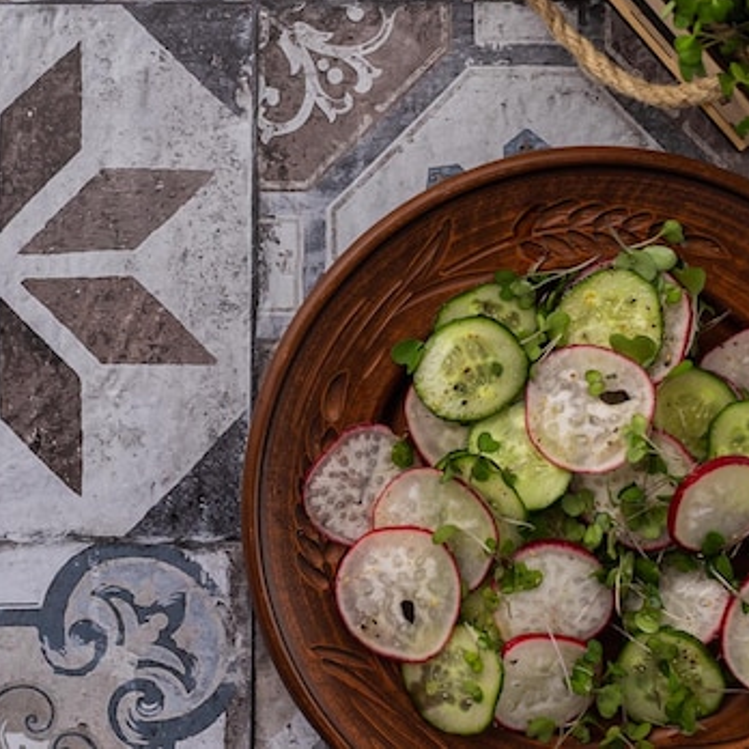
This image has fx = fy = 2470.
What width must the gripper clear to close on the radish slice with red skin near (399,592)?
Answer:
approximately 0.040 metres
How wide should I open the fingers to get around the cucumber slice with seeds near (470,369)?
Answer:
approximately 0.037 metres
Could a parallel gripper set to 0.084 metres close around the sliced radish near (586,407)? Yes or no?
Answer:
yes
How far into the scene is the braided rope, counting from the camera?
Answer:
approximately 0.814 metres
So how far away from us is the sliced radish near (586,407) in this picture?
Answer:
approximately 0.787 metres
